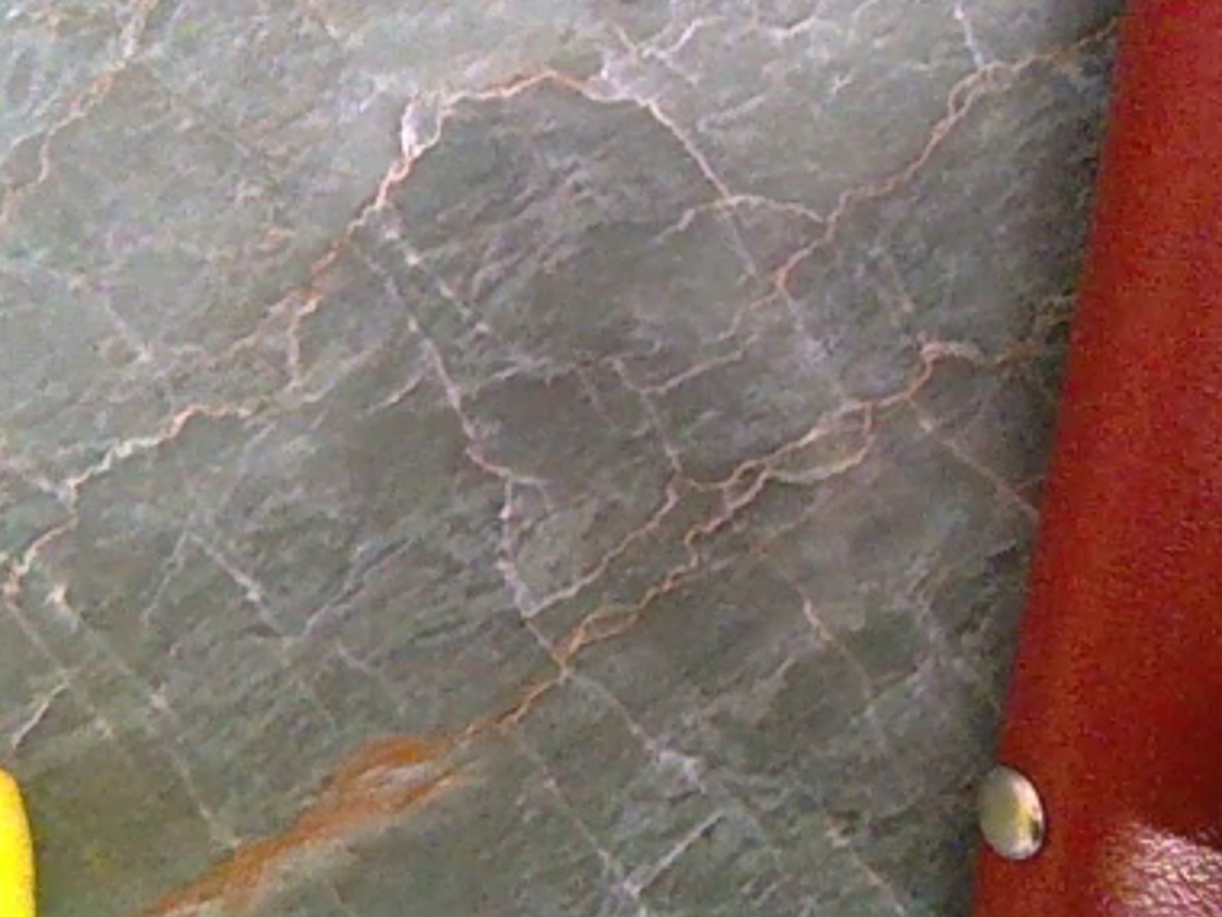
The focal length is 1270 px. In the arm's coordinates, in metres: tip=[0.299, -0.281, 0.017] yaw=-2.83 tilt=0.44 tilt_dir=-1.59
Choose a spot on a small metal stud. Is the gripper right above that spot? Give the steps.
Small metal stud: pixel (1014, 822)
Where the gripper would land: (635, 763)
Gap right in the picture ≈ 0.028 m
Gap up in the picture ≈ -0.003 m
Picture right, in the arm's axes = (cos(yaw), sin(yaw)) = (cos(-2.83), sin(-2.83)) = (-0.952, -0.307)
Picture up, in the arm's axes = (-sin(yaw), cos(yaw)) = (0.307, -0.952)
Move = gap right * picture right + gap up * picture up = 0.028 * (-0.952, -0.307) + (-0.003) * (0.307, -0.952) = (-0.028, -0.006) m
New position = tip + move = (0.299, -0.281) + (-0.028, -0.006) = (0.271, -0.287) m
Length of the move = sqrt((-0.028)^2 + (-0.006)^2) = 0.029 m
Lined up (within 0.02 m)? 0.029 >= 0.02, so no
